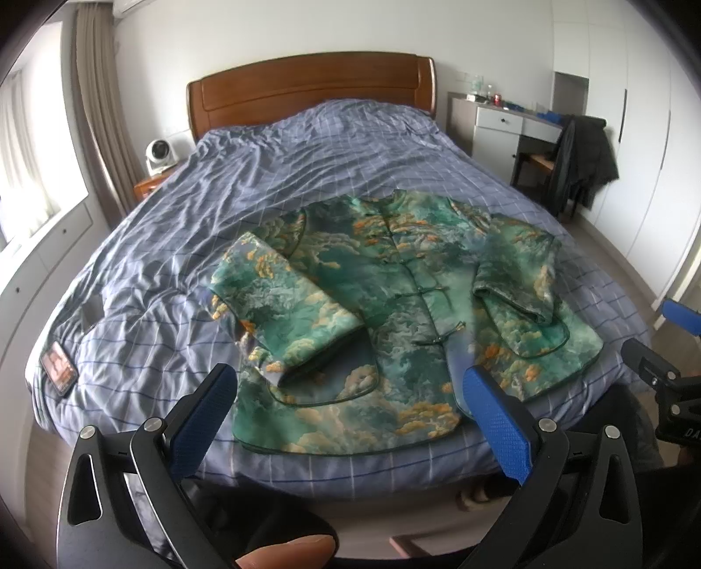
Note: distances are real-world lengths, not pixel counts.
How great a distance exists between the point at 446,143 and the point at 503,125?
2.412ft

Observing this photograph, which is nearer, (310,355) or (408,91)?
(310,355)

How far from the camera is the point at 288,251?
527 mm

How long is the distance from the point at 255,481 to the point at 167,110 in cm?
261.7

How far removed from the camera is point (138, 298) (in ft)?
1.560

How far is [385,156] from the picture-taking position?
107.4 centimetres

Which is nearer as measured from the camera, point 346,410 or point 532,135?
point 346,410

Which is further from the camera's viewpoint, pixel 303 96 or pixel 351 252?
pixel 303 96

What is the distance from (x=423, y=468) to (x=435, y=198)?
2.062 ft

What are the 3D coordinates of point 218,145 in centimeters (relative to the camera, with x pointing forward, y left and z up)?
(136.1, 81.1, 90.1)

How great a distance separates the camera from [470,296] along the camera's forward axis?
15.52 inches

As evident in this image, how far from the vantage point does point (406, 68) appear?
4.831 feet

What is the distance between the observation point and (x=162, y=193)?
3.190 ft

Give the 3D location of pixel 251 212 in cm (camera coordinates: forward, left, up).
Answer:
(70.8, 27.7, 22.2)

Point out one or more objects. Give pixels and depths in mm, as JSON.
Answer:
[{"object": "green patterned jacket", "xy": [394, 307], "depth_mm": 411}]

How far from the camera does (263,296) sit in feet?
1.337

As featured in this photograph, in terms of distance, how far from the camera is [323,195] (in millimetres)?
763

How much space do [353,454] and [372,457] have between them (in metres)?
0.027
